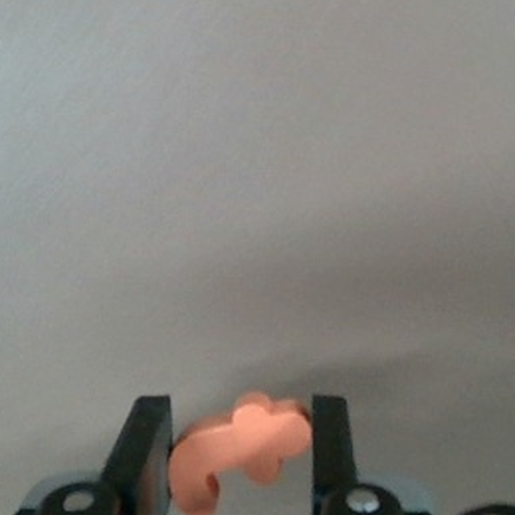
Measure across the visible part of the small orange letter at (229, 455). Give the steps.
Real span ≈ 3.1 cm
Edge pixels: (171, 490), (306, 410)
Span in pixels = √((306 - 171)² + (490 - 410)²) = 157 px
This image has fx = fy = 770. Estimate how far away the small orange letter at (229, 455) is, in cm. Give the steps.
Depth = focal length × real span / span in pixels = 770 × 3.1 / 157 = 15.2 cm
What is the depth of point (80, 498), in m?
0.12
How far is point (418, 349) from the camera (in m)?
0.21
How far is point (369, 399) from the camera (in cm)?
21.1
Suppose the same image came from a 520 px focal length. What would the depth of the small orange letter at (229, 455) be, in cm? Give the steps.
Depth = focal length × real span / span in pixels = 520 × 3.1 / 157 = 10.3 cm
